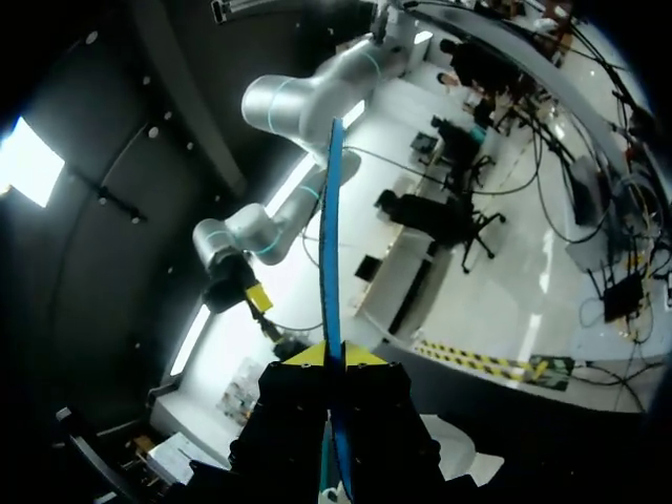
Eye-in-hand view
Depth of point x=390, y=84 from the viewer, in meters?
Roughly 3.791m from the viewpoint.

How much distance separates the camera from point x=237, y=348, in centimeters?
Roughly 291.9cm from the viewpoint.

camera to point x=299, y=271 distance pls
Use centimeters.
I'd say 321.4cm.

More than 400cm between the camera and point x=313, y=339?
nope

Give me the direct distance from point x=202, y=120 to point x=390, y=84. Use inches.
I'd say 166.9in.

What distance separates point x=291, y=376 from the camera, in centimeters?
About 7.1cm.

